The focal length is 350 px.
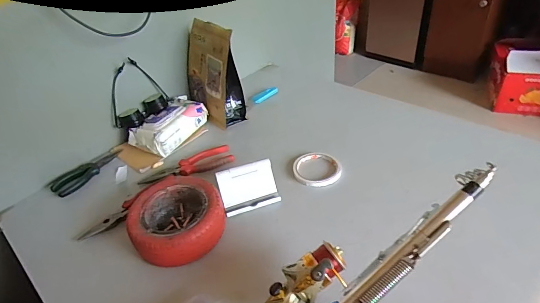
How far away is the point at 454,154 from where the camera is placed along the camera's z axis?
62.0 centimetres

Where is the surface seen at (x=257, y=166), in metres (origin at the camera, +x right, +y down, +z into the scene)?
(-0.021, 0.026, 0.605)

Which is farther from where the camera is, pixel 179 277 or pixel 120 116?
pixel 120 116

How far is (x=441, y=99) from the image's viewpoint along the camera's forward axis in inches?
63.03

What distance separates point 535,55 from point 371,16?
754 mm

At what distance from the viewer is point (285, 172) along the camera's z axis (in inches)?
25.76

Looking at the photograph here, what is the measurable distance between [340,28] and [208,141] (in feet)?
4.631

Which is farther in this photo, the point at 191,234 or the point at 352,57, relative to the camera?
the point at 352,57

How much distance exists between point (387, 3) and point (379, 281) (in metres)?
1.683

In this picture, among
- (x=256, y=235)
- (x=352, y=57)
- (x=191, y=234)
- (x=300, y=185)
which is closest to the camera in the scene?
(x=191, y=234)

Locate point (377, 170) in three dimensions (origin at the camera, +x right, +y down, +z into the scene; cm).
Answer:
(20.5, 3.6, 65.6)

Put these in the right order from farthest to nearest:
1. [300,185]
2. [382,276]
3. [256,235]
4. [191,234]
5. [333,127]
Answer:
[333,127] > [300,185] > [256,235] > [191,234] > [382,276]

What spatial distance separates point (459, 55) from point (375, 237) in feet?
4.633

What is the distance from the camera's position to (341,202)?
24.11 inches

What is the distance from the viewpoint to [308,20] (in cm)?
117.9

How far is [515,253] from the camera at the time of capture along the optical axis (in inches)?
20.59

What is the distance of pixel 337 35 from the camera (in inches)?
75.30

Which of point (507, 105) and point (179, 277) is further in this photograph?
point (507, 105)

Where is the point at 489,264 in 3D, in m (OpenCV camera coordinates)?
(0.329, 0.169, 0.516)

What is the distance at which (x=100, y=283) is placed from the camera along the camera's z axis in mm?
513

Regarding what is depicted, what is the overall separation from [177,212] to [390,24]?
1.591 m

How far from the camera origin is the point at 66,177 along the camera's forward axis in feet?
2.160

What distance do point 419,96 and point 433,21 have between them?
0.347m
